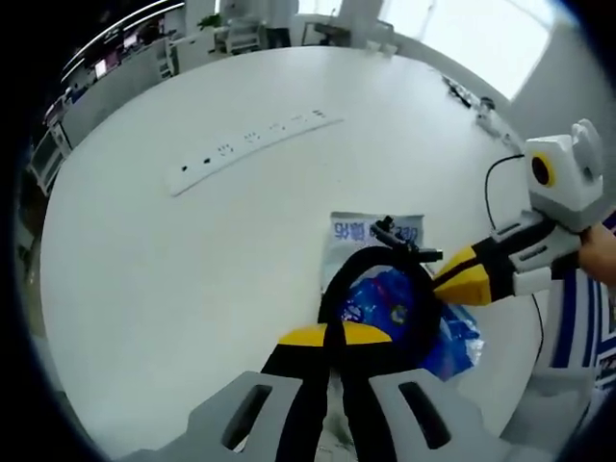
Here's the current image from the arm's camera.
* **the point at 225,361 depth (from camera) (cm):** 13.5
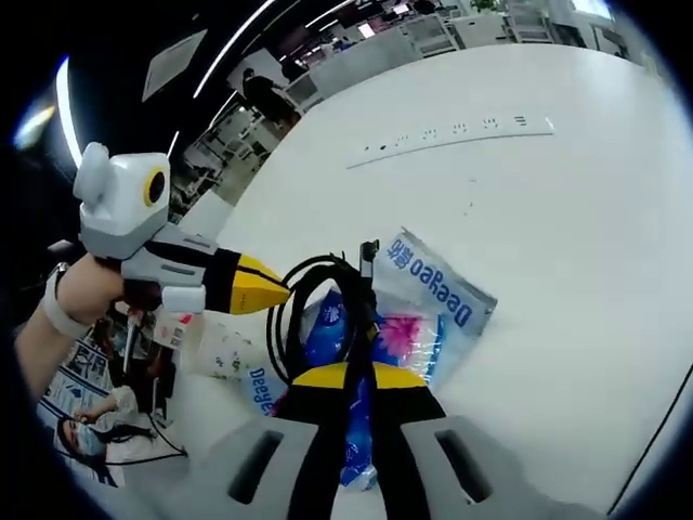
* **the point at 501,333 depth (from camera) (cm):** 12.0
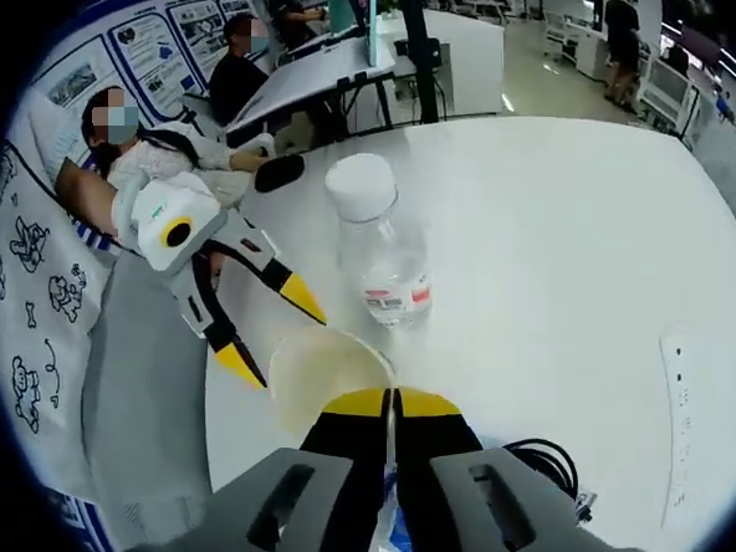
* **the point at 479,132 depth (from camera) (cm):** 37.3
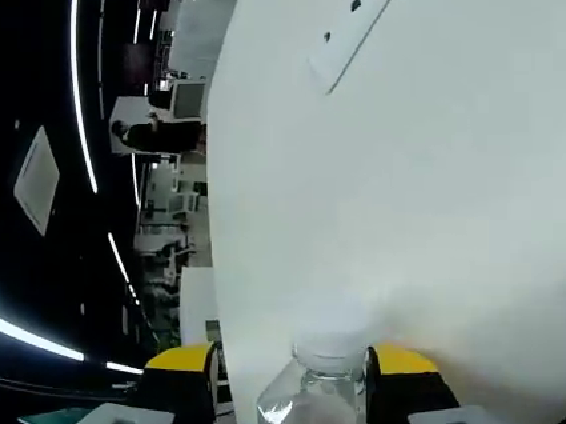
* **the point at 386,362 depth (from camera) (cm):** 8.5
